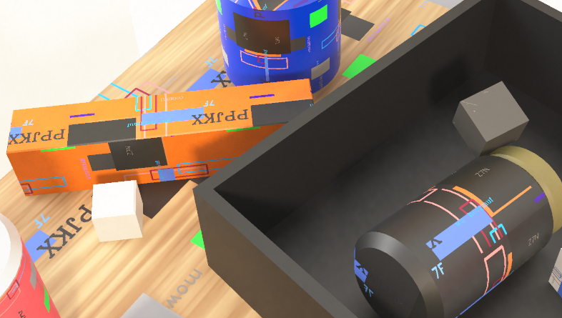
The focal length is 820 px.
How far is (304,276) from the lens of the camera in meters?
0.402

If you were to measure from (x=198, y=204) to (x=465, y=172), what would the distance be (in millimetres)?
149

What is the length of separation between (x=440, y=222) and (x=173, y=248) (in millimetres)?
174

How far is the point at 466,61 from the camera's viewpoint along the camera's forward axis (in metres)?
0.571

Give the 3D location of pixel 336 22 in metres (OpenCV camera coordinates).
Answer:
(0.038, -0.093, 0.559)

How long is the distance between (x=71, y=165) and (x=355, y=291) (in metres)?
0.198

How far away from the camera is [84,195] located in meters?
0.539

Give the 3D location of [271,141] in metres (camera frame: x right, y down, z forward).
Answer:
(-0.005, -0.010, 0.462)

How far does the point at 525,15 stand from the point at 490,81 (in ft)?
0.211

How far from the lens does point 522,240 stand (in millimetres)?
437

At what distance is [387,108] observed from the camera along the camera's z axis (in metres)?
0.529

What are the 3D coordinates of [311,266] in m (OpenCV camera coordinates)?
(0.018, 0.065, 0.491)

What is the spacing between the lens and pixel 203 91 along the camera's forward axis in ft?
1.753

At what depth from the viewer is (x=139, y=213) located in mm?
509

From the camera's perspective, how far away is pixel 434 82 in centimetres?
55.4

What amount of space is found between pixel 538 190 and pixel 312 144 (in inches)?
5.15

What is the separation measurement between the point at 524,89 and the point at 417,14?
0.114 m

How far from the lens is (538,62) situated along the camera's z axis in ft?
1.809
